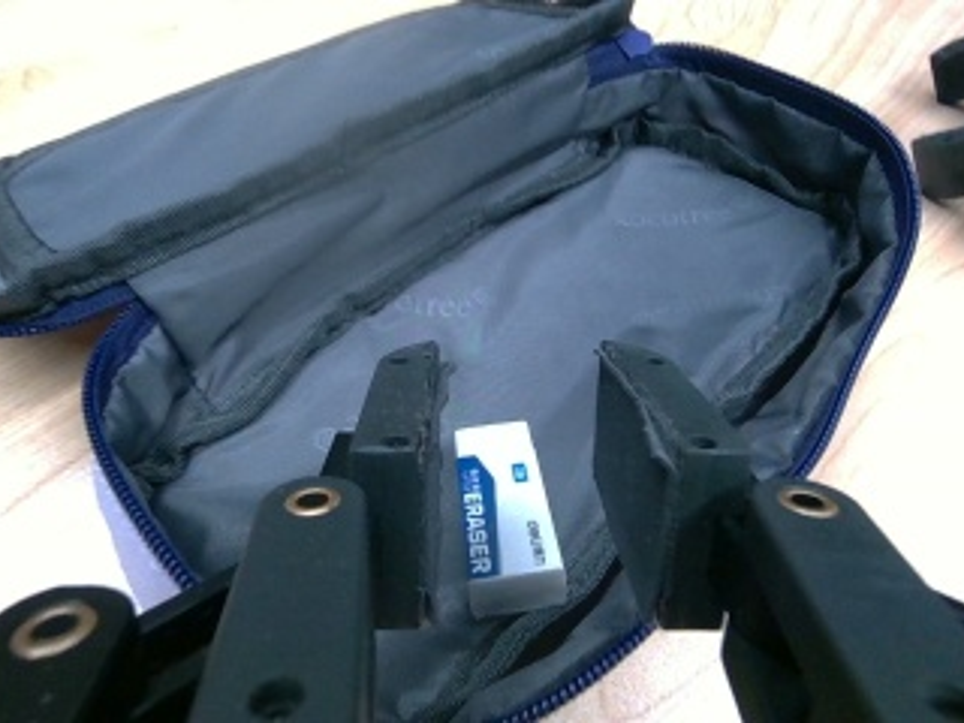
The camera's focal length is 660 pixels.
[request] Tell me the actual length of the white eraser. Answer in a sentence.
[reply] I make the white eraser about 38 mm.
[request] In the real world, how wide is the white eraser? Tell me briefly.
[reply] About 17 mm.
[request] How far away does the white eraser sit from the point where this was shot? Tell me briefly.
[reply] Around 129 mm.
